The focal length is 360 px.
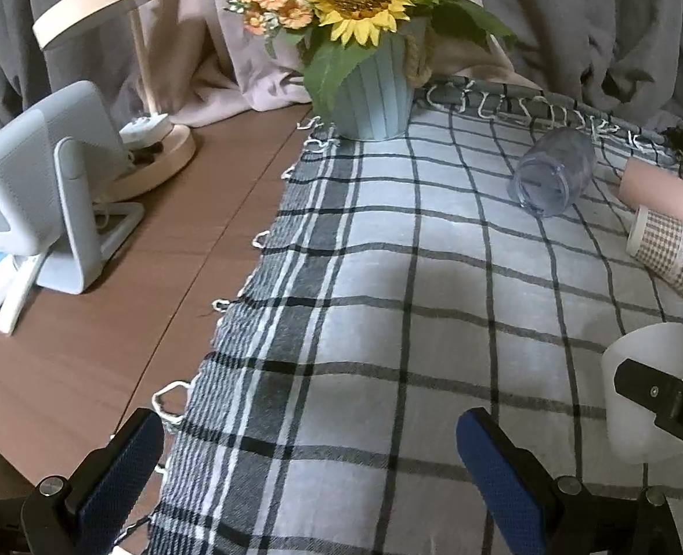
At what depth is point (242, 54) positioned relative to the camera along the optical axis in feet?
1.56

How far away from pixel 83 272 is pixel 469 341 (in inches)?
12.88

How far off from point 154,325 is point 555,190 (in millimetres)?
363

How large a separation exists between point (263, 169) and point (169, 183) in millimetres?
129

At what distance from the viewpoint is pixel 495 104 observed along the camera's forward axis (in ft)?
1.48

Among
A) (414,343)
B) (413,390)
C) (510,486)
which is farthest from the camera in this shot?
(414,343)

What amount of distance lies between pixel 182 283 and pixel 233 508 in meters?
0.19

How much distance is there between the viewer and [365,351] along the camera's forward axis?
0.728 ft

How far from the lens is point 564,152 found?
0.897ft

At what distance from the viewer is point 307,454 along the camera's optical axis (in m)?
0.18

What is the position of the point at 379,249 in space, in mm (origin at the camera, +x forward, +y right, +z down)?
(281, 30, -22)

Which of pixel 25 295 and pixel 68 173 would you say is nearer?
pixel 68 173

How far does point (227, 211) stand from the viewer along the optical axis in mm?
350

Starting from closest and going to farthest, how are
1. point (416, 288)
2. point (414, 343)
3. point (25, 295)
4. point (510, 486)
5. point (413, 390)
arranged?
point (510, 486) → point (413, 390) → point (414, 343) → point (416, 288) → point (25, 295)

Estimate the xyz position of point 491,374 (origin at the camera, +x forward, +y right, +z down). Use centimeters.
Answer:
(20.4, 9.5, 5.9)

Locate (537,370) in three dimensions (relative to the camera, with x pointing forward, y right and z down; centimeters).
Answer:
(20.2, 12.9, 5.7)

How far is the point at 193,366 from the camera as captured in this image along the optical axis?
0.748 feet

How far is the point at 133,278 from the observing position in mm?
295

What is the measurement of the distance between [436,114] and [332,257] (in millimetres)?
324

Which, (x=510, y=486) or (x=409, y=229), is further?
(x=409, y=229)

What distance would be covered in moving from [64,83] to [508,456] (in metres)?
0.78

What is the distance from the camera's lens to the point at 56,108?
21.0 cm

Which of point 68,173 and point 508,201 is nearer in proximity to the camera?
point 68,173
